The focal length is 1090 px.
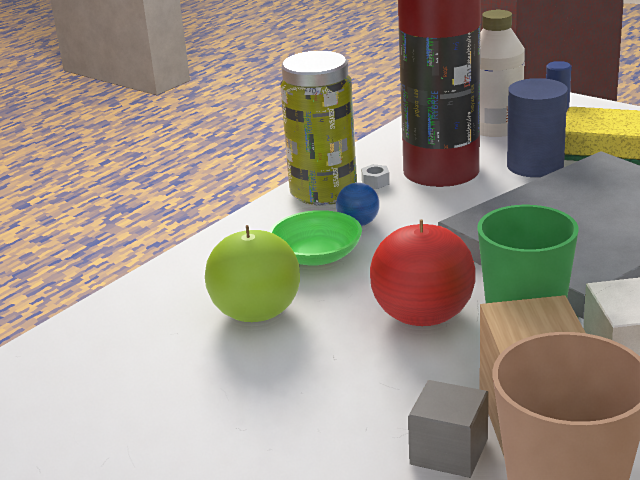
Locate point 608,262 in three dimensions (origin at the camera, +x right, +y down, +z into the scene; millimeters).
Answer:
(230, 18, 874)

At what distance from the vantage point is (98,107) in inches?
142.63

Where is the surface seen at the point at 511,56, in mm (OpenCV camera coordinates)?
(195, -187, 1118)

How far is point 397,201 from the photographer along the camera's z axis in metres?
1.041

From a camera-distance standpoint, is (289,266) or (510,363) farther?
(289,266)

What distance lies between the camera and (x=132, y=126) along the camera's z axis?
3.457 m

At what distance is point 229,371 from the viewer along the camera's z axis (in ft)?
2.672

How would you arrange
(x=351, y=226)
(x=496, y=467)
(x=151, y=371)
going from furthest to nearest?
(x=351, y=226), (x=151, y=371), (x=496, y=467)

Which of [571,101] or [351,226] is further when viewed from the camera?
[571,101]

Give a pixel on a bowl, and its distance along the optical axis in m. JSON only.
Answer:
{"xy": [319, 235], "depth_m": 0.980}

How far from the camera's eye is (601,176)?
100.9 cm

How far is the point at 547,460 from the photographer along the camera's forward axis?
0.595m

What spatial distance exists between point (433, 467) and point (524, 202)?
344mm

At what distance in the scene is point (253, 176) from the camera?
10.079ft

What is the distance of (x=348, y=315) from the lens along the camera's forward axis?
2.858 ft

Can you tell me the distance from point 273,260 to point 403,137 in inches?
11.20

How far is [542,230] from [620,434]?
0.233 metres

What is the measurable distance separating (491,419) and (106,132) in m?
2.836

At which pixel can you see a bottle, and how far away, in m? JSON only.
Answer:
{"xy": [498, 70], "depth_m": 1.122}
